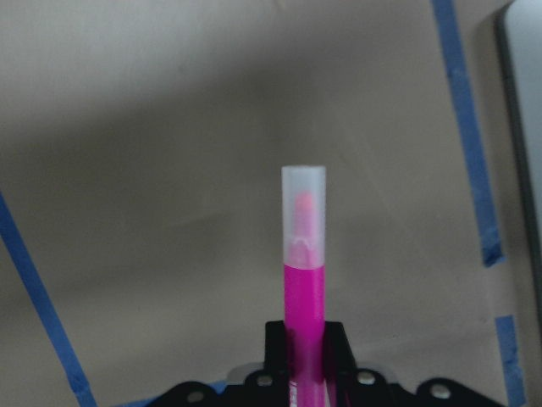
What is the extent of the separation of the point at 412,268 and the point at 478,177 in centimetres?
5.8

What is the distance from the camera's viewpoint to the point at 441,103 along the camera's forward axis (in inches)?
7.57

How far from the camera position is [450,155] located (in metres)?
0.197

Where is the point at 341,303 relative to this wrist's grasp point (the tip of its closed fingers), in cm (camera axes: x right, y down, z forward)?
(2.5, -0.4, 5.4)

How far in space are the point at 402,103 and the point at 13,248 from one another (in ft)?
0.706

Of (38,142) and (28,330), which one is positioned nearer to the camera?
(38,142)

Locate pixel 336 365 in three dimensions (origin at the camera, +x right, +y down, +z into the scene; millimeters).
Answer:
(19, 48, 119)

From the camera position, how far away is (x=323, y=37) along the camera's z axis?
0.612ft

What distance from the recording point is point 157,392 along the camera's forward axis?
227 mm

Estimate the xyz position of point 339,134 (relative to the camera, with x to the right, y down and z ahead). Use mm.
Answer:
(33, -35, 196)

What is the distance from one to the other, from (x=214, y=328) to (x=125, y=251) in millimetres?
64

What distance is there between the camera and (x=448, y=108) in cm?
19.3

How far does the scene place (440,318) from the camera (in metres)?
0.216

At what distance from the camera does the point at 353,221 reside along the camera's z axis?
0.205m

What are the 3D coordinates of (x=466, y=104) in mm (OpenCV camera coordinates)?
(94, -49, 192)

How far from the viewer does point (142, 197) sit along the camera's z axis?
0.665 feet

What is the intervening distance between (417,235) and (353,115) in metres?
0.071

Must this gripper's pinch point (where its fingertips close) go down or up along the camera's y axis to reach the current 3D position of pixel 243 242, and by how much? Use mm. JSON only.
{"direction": "up", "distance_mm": 37}

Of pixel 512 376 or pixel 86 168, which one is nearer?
pixel 86 168

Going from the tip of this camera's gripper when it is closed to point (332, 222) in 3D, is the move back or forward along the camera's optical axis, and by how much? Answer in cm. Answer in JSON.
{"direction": "forward", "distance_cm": 4.5}

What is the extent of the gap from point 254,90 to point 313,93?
0.029 m

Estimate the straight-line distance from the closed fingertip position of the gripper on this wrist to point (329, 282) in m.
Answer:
0.057

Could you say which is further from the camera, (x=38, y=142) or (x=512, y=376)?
(x=512, y=376)

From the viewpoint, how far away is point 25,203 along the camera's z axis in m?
0.204

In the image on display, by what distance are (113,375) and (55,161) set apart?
0.406ft
